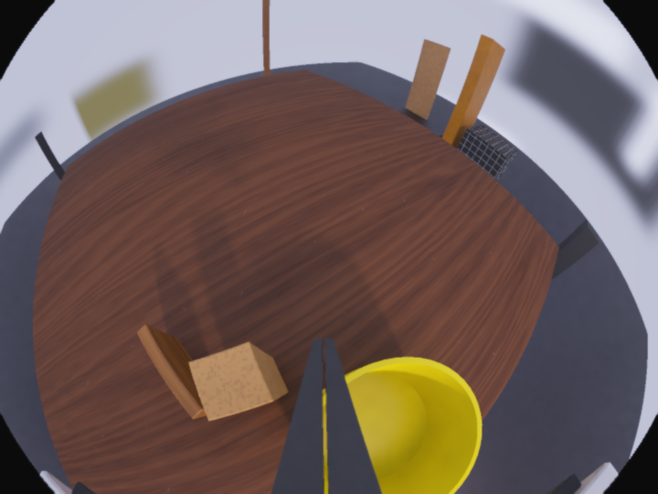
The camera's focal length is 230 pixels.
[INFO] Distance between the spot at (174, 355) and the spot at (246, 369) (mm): 105
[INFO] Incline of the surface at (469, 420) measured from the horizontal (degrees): 89
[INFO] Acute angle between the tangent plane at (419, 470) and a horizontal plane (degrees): 87
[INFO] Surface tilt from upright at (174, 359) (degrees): 0
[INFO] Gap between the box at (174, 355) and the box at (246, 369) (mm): 19
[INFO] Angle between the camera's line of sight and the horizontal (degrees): 57
